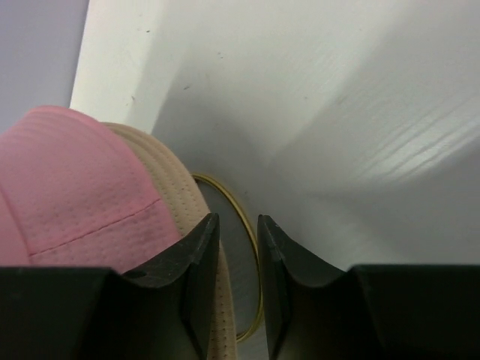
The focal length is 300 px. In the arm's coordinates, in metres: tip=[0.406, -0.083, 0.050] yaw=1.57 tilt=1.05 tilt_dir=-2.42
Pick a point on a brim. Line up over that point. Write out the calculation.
Brim: at (174, 183)
Where the gripper would land: (285, 203)
Gap right in the image ~ -0.019 m
Gap up in the image ~ 0.017 m
Image right, in the arm's axes = (cos(yaw), sin(yaw)) = (cos(1.57), sin(1.57)) = (0.001, 1.000)
Image up, in the arm's axes = (-sin(yaw), cos(yaw)) = (-1.000, 0.001)
Move = gap right * image right + gap up * image up = -0.019 * (0.001, 1.000) + 0.017 * (-1.000, 0.001) = (-0.017, -0.019) m
New position = tip + move = (0.406, -0.083) + (-0.017, -0.019) = (0.389, -0.102) m
Distance to move = sqrt((-0.017)**2 + (-0.019)**2) = 0.025 m
Lined up before moving (within 0.02 m)? 0.025 >= 0.02, so no
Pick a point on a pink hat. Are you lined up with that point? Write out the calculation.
Pink hat: at (82, 204)
Where the gripper would land: (285, 203)
Gap right in the image ~ -0.039 m
Gap up in the image ~ 0.009 m
Image right, in the arm's axes = (cos(yaw), sin(yaw)) = (cos(1.57), sin(1.57)) = (0.001, 1.000)
Image up, in the arm's axes = (-sin(yaw), cos(yaw)) = (-1.000, 0.001)
Move = gap right * image right + gap up * image up = -0.039 * (0.001, 1.000) + 0.009 * (-1.000, 0.001) = (-0.009, -0.039) m
New position = tip + move = (0.406, -0.083) + (-0.009, -0.039) = (0.397, -0.122) m
Distance to move = sqrt((-0.009)**2 + (-0.039)**2) = 0.040 m
Lined up (within 0.02 m)? 0.040 >= 0.02, so no
